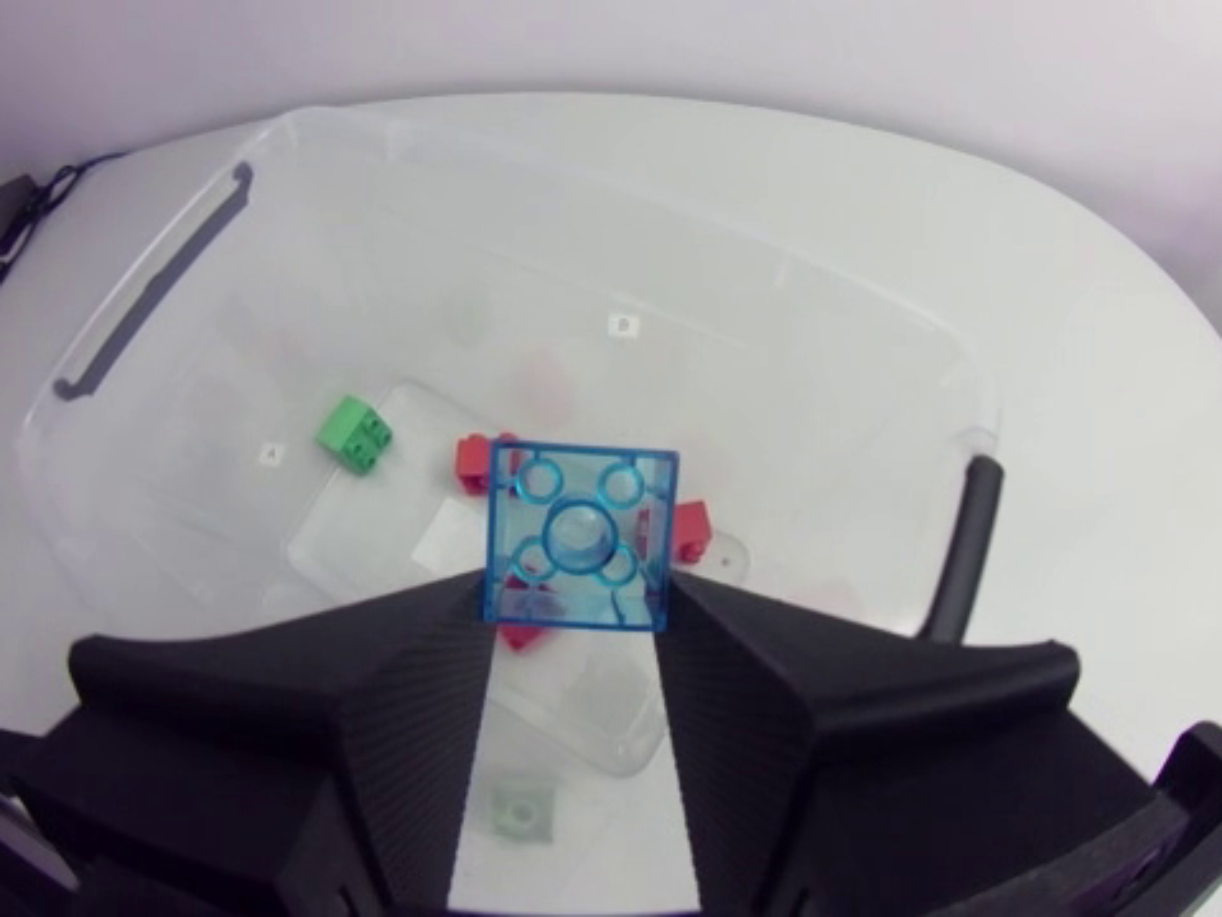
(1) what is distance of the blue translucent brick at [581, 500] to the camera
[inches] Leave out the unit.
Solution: 3.9
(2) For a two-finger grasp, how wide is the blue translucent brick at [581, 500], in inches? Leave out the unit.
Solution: 1.2
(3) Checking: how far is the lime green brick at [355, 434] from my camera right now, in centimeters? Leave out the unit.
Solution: 29.2
